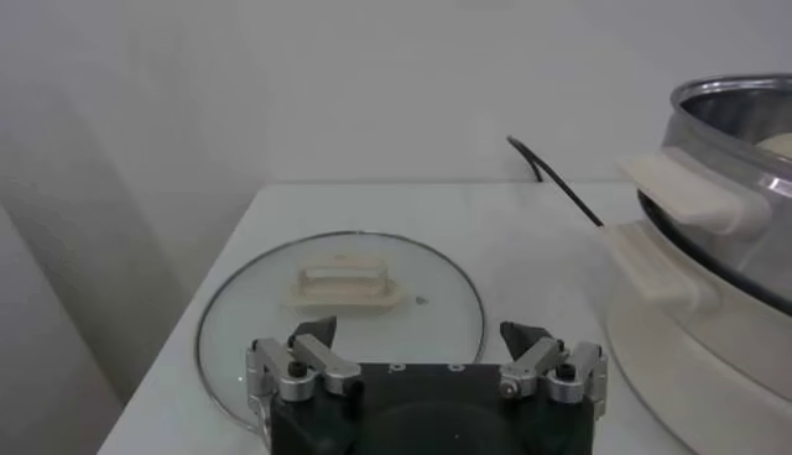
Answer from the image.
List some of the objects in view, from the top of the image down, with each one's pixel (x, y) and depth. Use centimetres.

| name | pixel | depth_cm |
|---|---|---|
| glass pot lid | [394, 298] | 38.0 |
| white electric steamer pot | [699, 314] | 25.6 |

